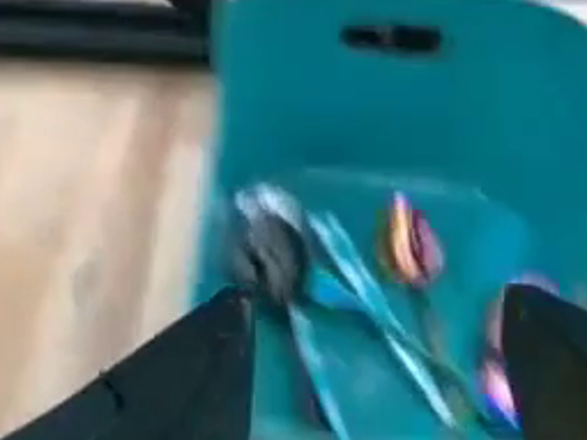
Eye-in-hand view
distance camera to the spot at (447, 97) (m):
0.388
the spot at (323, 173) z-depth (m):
0.413
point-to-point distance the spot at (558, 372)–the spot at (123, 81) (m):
0.464
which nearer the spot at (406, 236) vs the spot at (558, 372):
spot at (558, 372)
